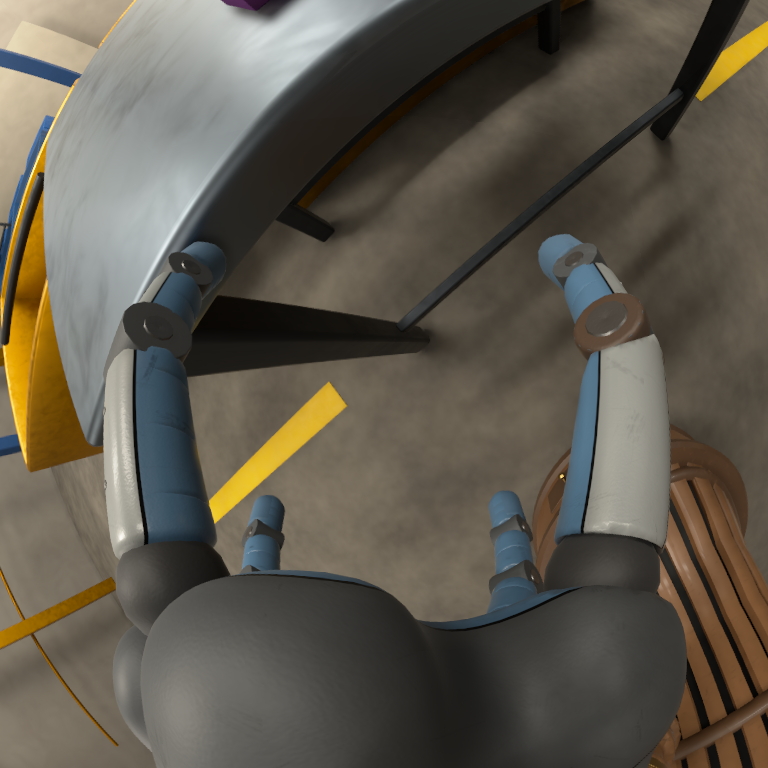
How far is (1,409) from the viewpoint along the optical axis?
2.443m

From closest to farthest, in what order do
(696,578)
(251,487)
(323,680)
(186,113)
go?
(323,680)
(186,113)
(696,578)
(251,487)

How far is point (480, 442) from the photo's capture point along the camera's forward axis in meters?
0.948

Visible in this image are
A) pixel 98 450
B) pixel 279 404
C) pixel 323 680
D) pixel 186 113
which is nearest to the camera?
pixel 323 680

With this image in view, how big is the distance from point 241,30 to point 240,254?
0.434 feet

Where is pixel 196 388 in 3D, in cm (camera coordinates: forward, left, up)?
(135.1, 82.6, -2.0)

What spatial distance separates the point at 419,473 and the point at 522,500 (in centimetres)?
32.8

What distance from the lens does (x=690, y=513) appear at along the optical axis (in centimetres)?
45.0

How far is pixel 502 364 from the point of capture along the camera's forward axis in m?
0.903

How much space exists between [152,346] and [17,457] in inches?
203.84

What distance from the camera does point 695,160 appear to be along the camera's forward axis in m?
0.578

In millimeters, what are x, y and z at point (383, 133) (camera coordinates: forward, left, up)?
(934, 2, 842)

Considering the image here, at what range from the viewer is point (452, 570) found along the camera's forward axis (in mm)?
1020

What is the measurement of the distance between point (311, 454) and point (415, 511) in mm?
408

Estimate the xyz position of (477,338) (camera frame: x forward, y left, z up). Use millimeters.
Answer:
(919, -260, 126)

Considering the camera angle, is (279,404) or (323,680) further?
(279,404)

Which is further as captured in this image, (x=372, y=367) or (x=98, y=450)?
(x=98, y=450)

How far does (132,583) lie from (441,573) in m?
1.197

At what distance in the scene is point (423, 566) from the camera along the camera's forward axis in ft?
3.466

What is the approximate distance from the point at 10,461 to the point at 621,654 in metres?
5.241

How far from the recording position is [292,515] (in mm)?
1230

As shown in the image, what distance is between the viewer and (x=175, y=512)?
0.049 metres
